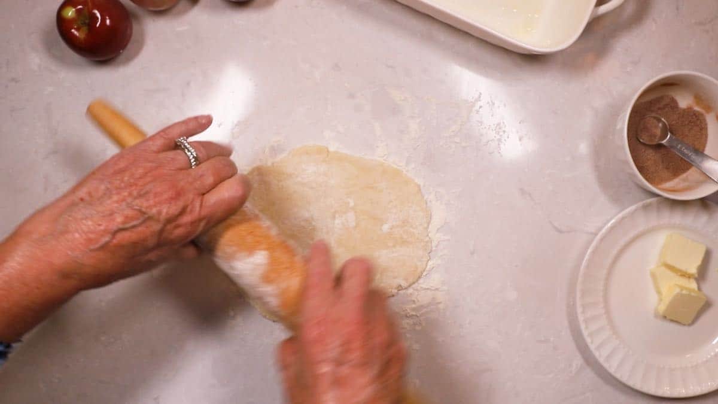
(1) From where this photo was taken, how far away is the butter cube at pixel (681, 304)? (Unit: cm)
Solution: 73.6
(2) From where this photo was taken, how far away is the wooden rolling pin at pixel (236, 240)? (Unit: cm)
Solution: 64.2
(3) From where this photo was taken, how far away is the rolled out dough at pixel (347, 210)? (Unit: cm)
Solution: 75.6
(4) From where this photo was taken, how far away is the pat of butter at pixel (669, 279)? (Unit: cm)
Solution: 74.3
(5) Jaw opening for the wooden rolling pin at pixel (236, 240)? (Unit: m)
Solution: 0.055
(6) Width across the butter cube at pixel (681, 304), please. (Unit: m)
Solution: 0.039
